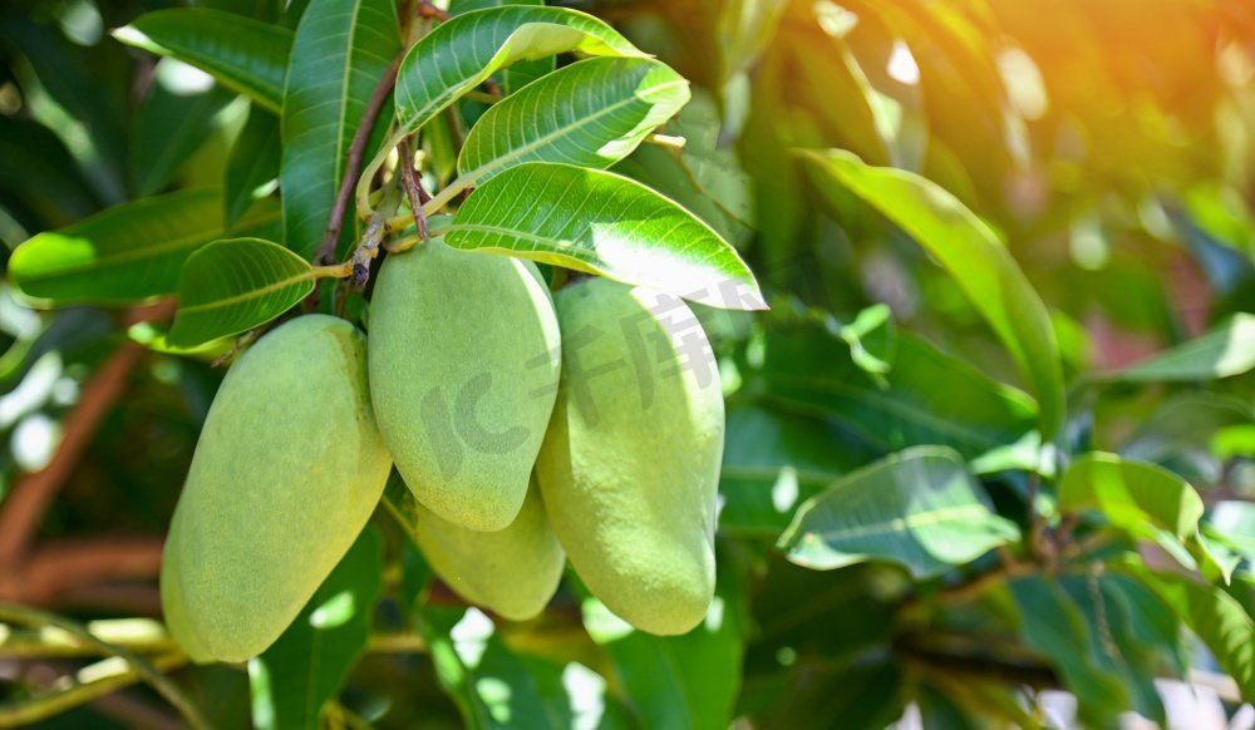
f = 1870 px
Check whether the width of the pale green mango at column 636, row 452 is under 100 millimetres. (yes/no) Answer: Yes
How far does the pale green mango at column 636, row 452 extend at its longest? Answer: It comes to about 124 millimetres.
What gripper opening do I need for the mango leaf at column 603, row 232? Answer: Looks like 33 millimetres.
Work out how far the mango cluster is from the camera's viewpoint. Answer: The mango cluster sits about 609 millimetres away.
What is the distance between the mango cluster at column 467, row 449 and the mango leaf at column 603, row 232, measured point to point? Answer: That's roughly 85 millimetres.
